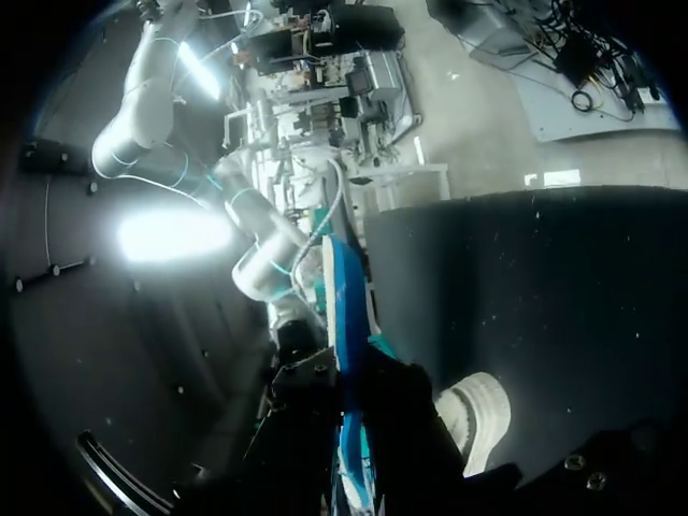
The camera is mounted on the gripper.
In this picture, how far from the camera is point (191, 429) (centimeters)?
193 centimeters
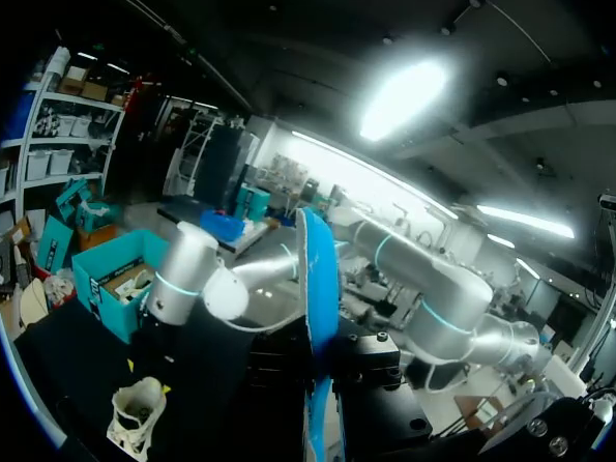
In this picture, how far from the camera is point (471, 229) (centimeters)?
477 centimeters
